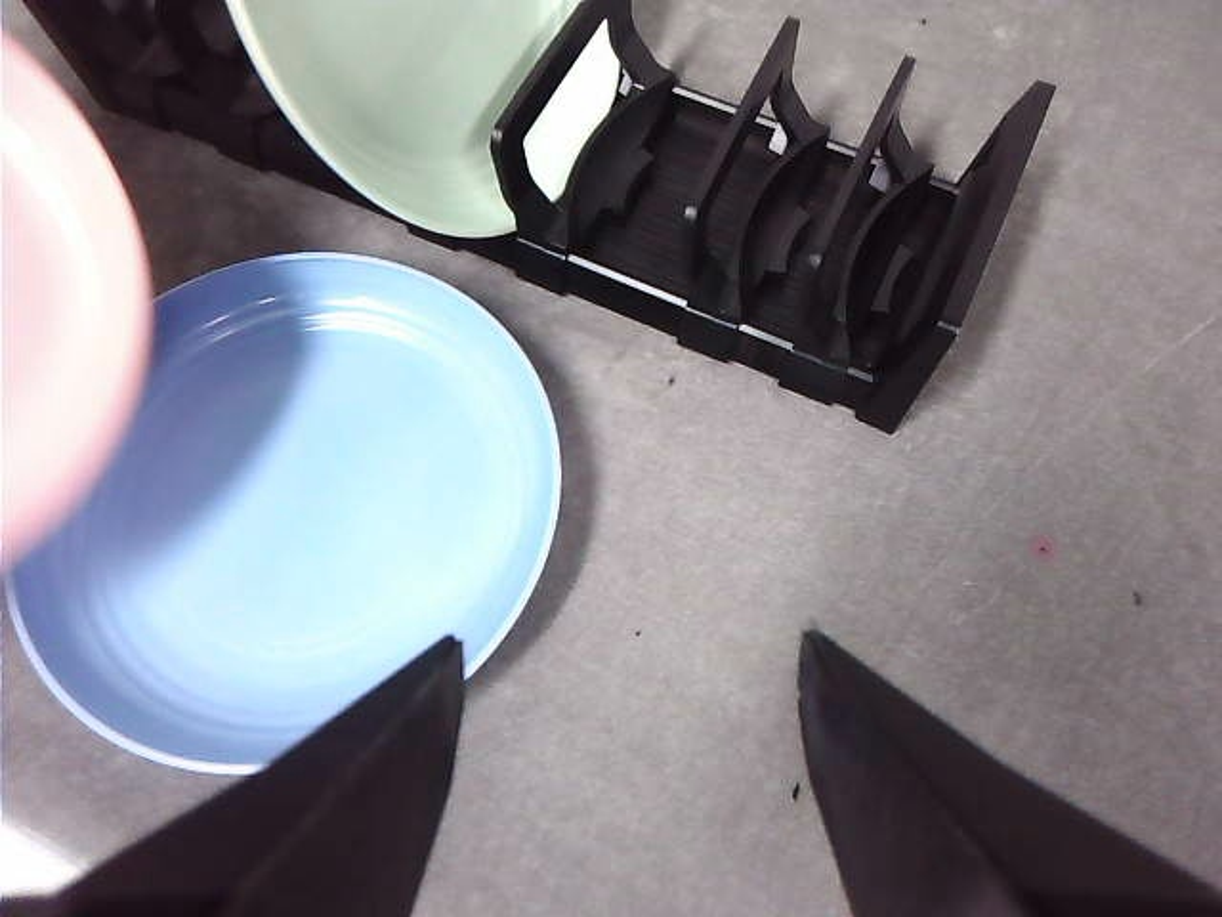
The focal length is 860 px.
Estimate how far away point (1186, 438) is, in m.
0.351
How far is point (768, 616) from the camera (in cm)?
32.4
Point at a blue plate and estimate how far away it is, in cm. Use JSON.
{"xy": [329, 495], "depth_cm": 33.7}
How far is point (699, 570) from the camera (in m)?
0.332
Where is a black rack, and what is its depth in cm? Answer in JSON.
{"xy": [659, 230], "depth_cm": 38.1}
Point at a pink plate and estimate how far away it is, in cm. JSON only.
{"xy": [79, 310], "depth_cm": 29.2}
